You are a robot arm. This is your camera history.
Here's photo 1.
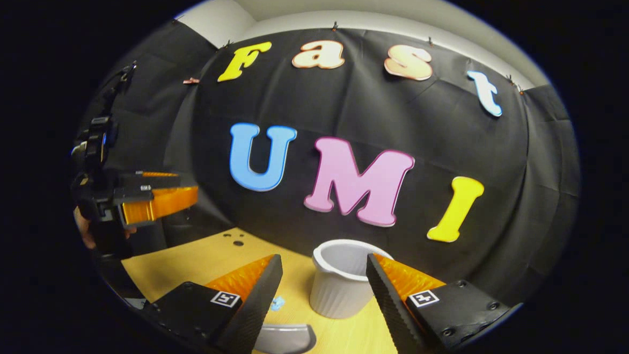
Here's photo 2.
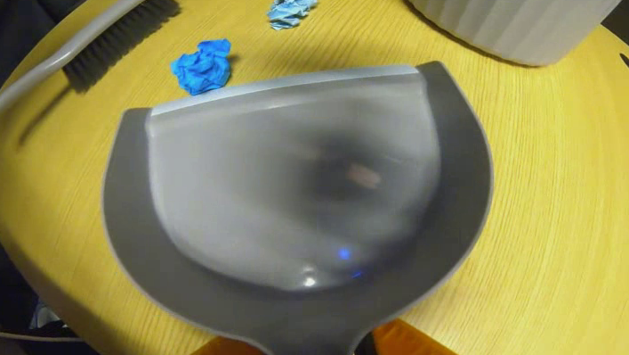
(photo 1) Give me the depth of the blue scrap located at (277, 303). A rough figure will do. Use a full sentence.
From the lens, the blue scrap located at (277, 303) is about 36 centimeters away.
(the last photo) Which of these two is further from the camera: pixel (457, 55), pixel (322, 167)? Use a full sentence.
In terms of distance to the camera, between pixel (457, 55) and pixel (322, 167) the larger belongs to pixel (457, 55).
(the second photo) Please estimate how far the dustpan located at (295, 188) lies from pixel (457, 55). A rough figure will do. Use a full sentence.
From the dustpan located at (295, 188) to pixel (457, 55) it is 18 centimeters.
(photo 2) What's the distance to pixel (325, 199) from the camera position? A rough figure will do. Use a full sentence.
In camera coordinates, pixel (325, 199) has a depth of 16 centimeters.
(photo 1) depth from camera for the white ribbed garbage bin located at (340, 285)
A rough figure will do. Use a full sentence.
From the lens, the white ribbed garbage bin located at (340, 285) is about 30 centimeters away.
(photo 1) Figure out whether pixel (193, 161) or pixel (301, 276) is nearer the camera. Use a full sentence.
Measured from the camera, the closer of pixel (301, 276) and pixel (193, 161) is pixel (301, 276).
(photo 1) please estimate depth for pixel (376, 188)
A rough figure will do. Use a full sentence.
The scene depth at pixel (376, 188) is 57 centimeters.
